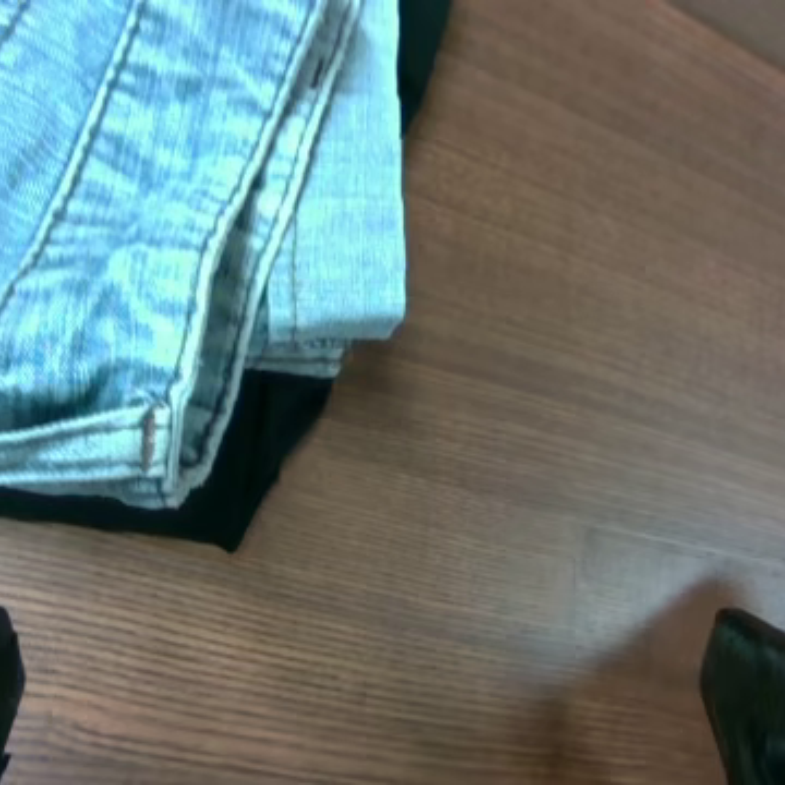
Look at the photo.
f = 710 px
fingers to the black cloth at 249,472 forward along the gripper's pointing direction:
0.099 m
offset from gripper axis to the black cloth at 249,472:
left 0.033 m, down 0.035 m
